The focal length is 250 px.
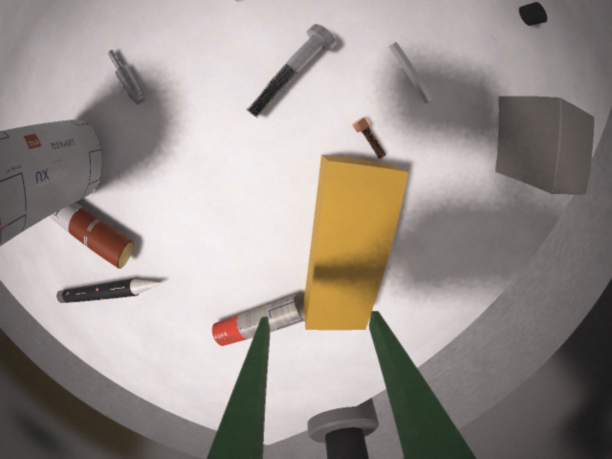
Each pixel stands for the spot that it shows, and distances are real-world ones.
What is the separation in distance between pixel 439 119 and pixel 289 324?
0.154 m

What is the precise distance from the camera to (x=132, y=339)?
0.178 metres

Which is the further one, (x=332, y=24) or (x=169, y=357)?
(x=169, y=357)

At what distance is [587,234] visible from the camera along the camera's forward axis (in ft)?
3.887

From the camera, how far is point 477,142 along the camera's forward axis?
12.4cm

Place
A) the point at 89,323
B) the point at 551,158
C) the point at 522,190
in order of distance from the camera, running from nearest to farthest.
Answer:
the point at 551,158, the point at 522,190, the point at 89,323

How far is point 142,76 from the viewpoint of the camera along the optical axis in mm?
99

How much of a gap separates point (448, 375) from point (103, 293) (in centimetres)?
236.2

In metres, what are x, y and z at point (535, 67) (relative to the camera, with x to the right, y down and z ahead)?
(0.171, -0.121, 0.099)

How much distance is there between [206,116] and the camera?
0.113 meters

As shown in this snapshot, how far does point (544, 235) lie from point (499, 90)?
14.6cm

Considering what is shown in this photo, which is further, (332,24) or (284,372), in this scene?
(284,372)

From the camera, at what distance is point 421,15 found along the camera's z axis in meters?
0.093

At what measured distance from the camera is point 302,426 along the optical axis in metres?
0.253

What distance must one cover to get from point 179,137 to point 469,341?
207.3 centimetres

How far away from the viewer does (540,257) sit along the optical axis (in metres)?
1.204

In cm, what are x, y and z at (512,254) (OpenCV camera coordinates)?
(17.7, 2.2, 16.2)
